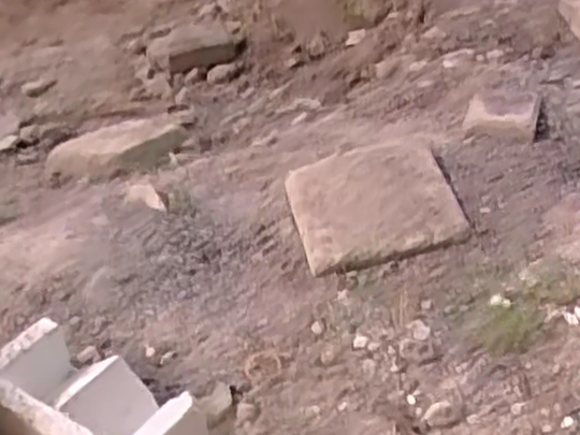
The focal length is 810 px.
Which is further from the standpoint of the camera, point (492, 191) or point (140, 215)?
point (140, 215)

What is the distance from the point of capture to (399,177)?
40.26 inches

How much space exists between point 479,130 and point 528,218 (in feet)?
0.629

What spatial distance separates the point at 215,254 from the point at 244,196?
0.121 meters

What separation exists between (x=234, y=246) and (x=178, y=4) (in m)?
1.430

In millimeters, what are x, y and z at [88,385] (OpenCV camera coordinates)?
(-180, 150, 760)

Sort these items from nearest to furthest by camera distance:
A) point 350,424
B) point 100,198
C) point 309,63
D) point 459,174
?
point 350,424, point 459,174, point 100,198, point 309,63

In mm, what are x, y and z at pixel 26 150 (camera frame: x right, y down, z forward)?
(-527, -136, 1668)

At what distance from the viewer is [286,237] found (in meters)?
1.010

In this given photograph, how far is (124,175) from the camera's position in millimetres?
1371

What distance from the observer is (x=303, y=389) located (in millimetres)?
841

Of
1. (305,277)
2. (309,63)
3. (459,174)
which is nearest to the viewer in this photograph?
(305,277)

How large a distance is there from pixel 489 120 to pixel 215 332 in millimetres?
510

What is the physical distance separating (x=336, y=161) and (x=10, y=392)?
49.3 cm

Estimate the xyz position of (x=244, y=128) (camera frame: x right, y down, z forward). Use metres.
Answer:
(-0.092, -0.181, 1.637)

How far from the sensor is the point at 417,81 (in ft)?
4.617

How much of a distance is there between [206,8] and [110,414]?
63.92 inches

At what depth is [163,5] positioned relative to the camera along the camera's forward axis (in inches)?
89.46

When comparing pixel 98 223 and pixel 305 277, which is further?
pixel 98 223

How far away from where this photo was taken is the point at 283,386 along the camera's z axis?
2.758 ft

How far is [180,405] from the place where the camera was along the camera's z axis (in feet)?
2.373

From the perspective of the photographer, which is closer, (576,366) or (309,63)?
(576,366)

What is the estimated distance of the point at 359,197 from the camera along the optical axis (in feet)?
3.297
